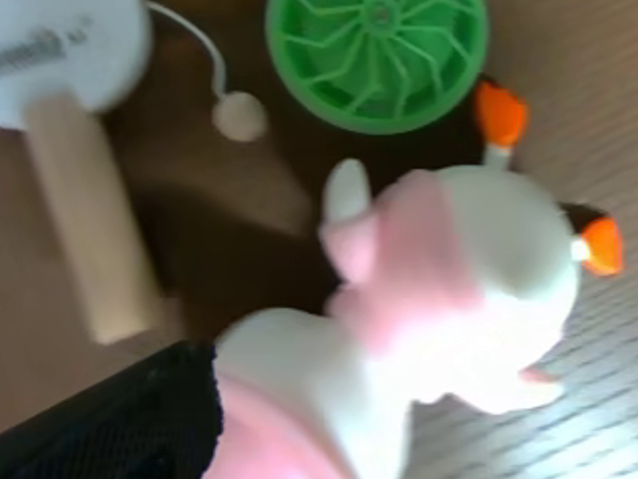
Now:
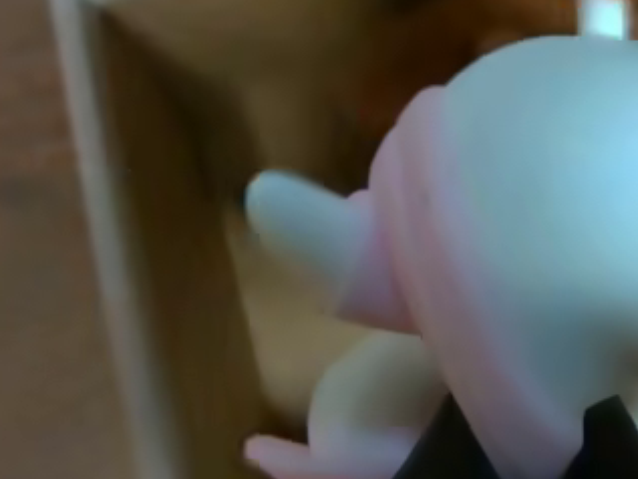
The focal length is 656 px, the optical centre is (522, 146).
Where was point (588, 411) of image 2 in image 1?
on the gripper
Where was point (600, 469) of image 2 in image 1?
on the gripper
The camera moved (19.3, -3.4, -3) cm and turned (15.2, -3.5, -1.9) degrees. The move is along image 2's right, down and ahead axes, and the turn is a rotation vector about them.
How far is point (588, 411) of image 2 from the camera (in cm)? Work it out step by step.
Same point in image 1: it moves with the camera, so can't triangulate
Depth by eye ≈ 7.4 cm
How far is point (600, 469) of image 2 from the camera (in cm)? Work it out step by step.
Same point in image 1: it moves with the camera, so can't triangulate
Depth by eye ≈ 6.2 cm
